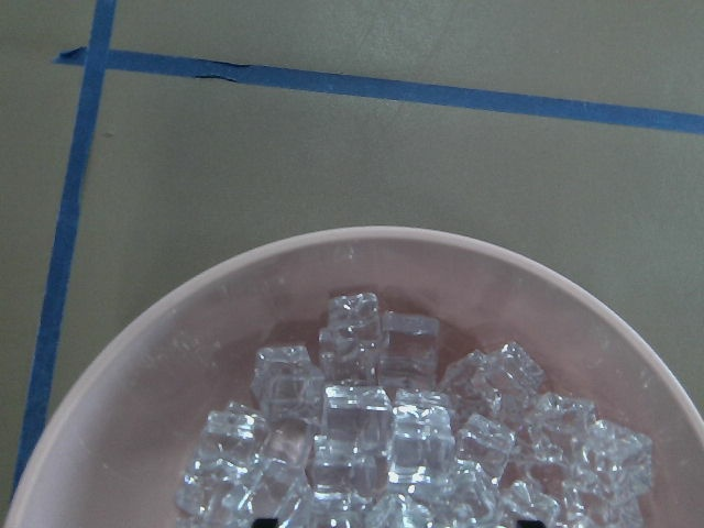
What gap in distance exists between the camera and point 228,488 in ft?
0.612

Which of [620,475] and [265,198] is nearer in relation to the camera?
[620,475]

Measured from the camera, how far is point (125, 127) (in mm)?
244

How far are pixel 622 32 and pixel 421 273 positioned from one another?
0.196 metres

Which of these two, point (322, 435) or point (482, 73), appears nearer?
point (322, 435)

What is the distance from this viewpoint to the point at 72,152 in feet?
0.792

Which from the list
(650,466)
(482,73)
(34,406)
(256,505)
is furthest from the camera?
(482,73)

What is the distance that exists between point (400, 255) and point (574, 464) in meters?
0.099

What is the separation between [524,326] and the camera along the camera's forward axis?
17.4cm

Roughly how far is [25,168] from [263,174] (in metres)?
0.112

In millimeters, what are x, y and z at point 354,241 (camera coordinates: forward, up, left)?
(145, 6, 0)

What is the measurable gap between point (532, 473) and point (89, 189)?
22.7 centimetres

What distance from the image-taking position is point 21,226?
0.776 feet

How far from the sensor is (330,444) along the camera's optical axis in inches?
7.46

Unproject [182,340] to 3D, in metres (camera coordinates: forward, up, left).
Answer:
(0.157, -0.024, 0.053)

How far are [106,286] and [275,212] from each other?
8.5 centimetres

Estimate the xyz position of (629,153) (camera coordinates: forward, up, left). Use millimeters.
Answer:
(256, 55, -139)

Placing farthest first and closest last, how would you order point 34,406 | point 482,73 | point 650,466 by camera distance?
1. point 482,73
2. point 34,406
3. point 650,466

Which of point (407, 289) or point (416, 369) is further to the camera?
point (416, 369)

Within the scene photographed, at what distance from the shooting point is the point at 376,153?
249 millimetres

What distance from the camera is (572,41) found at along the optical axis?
261 mm

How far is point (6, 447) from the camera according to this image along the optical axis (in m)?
0.225

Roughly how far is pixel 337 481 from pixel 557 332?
9.4cm
